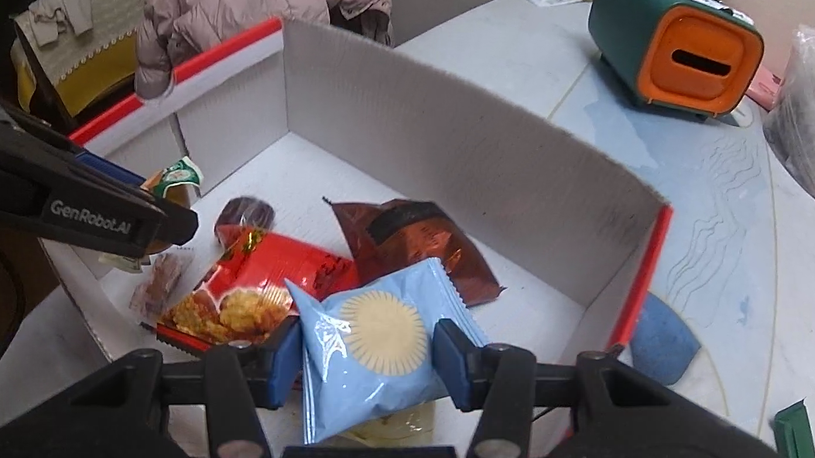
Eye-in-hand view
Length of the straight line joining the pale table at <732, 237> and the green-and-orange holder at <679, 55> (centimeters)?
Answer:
20.1 centimeters
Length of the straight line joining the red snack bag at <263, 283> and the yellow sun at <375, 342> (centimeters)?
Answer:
7.8 centimeters
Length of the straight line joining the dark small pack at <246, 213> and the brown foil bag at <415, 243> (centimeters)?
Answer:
11.6 centimeters
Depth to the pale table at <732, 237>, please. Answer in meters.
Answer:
0.306 meters
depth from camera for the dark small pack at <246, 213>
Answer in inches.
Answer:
10.6 inches
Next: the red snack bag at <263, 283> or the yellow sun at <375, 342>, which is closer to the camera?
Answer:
the yellow sun
